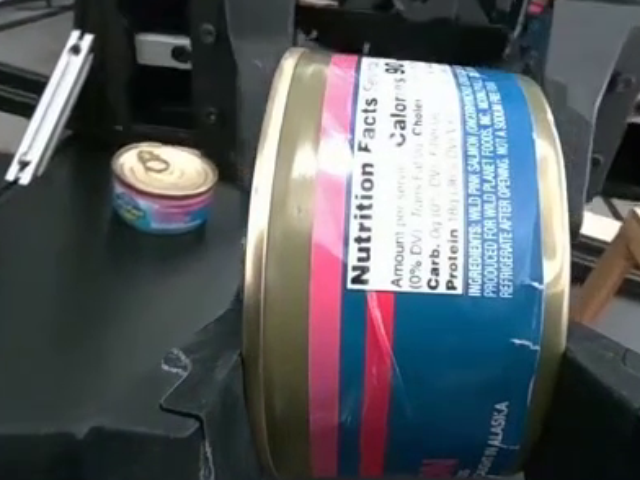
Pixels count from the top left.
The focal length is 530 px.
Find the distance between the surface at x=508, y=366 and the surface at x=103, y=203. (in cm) 44.9
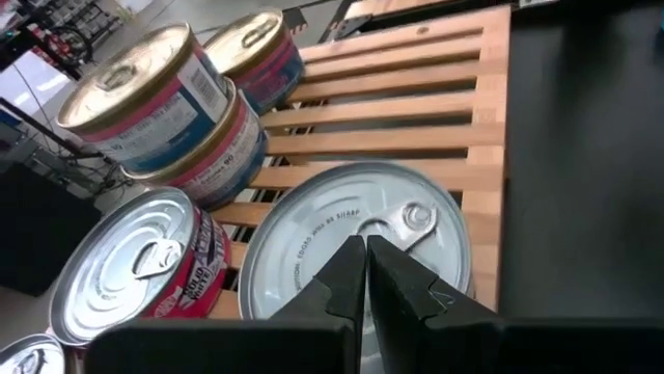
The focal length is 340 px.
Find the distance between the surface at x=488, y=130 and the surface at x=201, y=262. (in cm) 15.2
